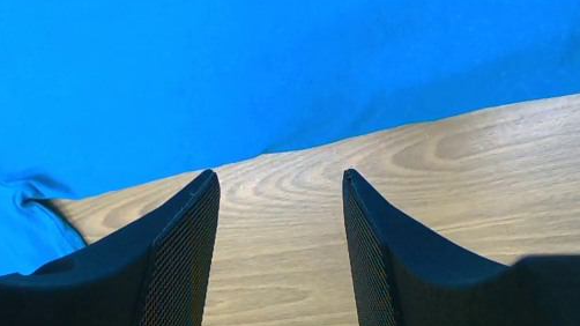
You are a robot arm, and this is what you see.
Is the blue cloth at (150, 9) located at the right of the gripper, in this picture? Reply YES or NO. NO.
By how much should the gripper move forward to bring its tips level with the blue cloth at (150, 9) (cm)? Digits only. 14.1
